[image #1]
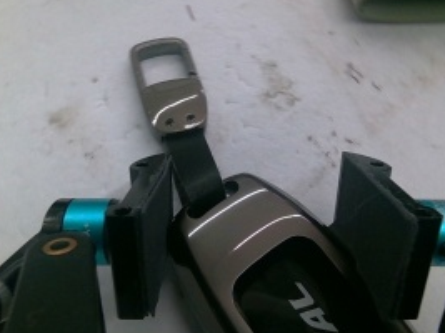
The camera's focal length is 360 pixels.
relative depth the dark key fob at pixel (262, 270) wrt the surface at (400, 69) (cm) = -6
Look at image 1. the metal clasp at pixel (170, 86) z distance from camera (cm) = 12
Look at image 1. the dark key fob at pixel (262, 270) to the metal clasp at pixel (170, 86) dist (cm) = 7
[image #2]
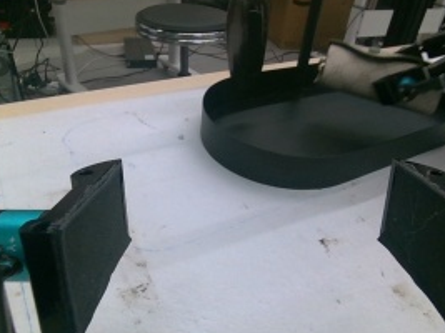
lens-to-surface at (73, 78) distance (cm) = 172
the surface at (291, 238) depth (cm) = 23
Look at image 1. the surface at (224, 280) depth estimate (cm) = 8
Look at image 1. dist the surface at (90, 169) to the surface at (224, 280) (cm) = 6
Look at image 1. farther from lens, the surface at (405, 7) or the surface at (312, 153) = surface at (405, 7)
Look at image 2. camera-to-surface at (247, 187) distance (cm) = 27
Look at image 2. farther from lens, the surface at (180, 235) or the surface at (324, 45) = surface at (324, 45)
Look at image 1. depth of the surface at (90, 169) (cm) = 11
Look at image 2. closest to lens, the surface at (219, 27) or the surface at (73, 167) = surface at (73, 167)
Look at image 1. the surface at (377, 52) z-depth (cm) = 14
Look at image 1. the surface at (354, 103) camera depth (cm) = 13
